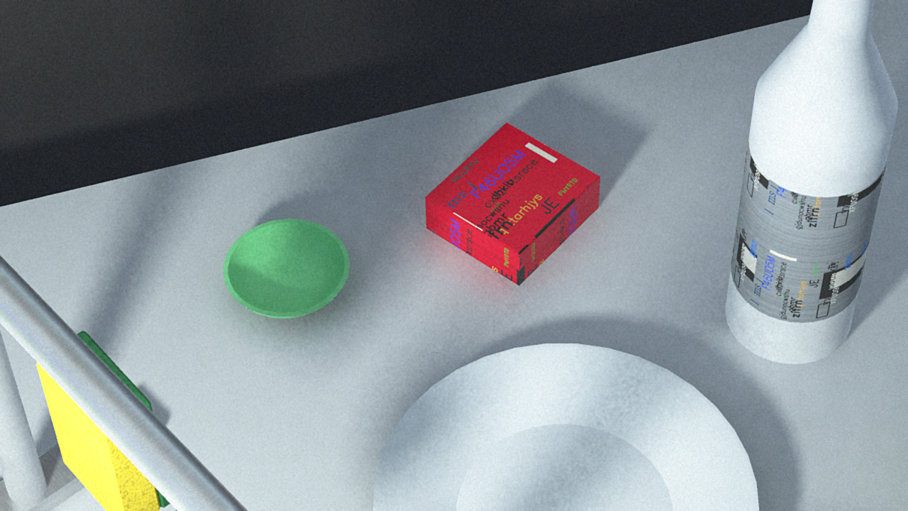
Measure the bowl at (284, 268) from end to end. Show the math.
Real size ≈ 7.7 cm
Endpoints: (223, 268), (349, 268)
Size in pixels = 349 − 223 = 126 px
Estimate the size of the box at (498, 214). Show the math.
Real size ≈ 8.7 cm
Endpoints: (462, 250), (560, 154)
Size in pixels = √((560 − 462)² + (250 − 154)²) = 137 px
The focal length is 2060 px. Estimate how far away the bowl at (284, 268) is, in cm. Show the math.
Depth = focal length × real size / size in pixels = 2060 × 7.7 / 126 = 125.9 cm
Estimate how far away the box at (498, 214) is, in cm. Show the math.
Depth = focal length × real size / size in pixels = 2060 × 8.7 / 137 = 130.8 cm
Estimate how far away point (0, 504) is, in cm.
115.3
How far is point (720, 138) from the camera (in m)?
1.340
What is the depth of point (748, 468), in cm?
115.1
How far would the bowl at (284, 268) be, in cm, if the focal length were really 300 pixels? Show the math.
Depth = focal length × real size / size in pixels = 300 × 7.7 / 126 = 18.3 cm
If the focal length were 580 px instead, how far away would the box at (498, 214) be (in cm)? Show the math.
Depth = focal length × real size / size in pixels = 580 × 8.7 / 137 = 36.8 cm
